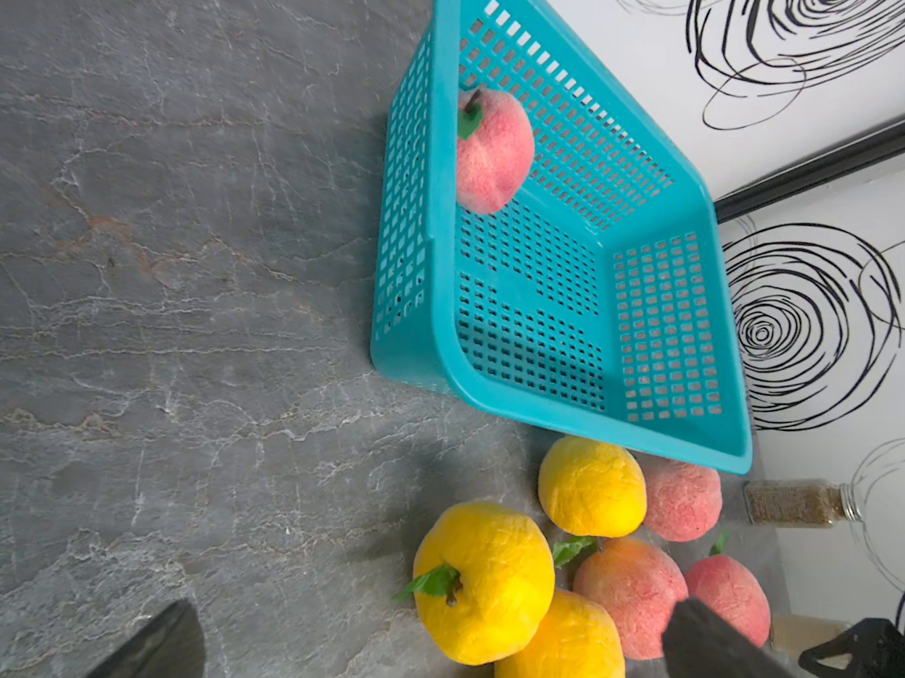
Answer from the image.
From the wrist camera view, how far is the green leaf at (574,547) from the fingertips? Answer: 30 centimetres
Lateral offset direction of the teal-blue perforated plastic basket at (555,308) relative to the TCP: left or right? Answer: Right
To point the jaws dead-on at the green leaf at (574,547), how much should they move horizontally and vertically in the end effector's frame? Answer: Right 10 centimetres, down 20 centimetres
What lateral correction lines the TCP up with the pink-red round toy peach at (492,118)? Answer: Right 4 centimetres
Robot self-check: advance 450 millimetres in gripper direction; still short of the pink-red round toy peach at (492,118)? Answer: No
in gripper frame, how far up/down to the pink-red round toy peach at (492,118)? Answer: Up 7 centimetres
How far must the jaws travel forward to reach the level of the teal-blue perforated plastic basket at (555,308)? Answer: 34 centimetres
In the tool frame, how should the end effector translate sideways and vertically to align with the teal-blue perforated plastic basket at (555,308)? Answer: Right 11 centimetres, down 8 centimetres
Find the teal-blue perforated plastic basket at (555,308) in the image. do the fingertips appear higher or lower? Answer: Lower
